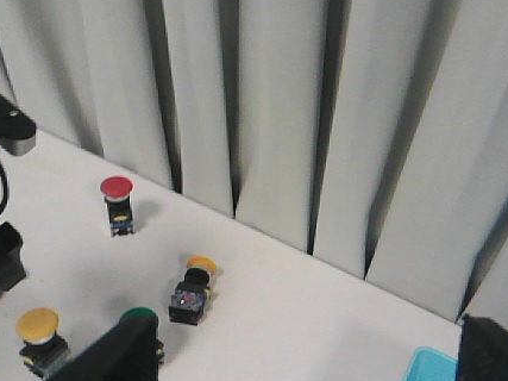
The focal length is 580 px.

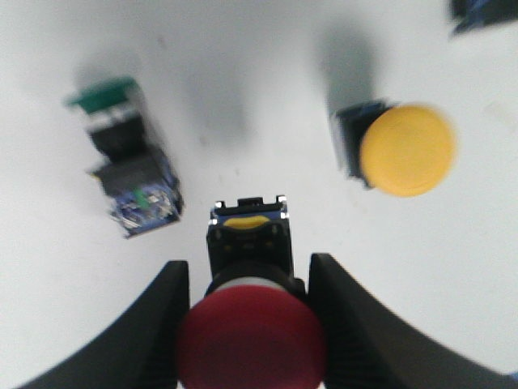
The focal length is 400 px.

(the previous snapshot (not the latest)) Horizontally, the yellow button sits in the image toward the left.
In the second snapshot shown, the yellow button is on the right.
